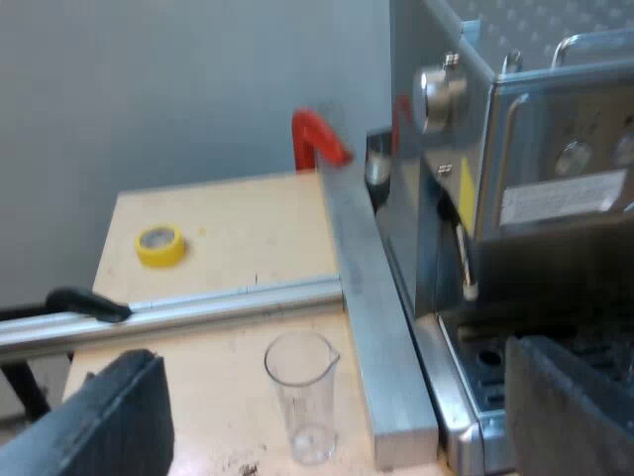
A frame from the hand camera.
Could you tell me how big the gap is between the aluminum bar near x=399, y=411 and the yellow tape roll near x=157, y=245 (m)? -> 0.174
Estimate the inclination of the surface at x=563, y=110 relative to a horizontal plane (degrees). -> 86
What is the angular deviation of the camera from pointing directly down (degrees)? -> 51
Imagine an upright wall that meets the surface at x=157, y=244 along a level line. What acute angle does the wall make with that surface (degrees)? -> 90
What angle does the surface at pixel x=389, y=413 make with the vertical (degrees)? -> 89
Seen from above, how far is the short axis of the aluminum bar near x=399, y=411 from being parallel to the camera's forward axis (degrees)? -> 84
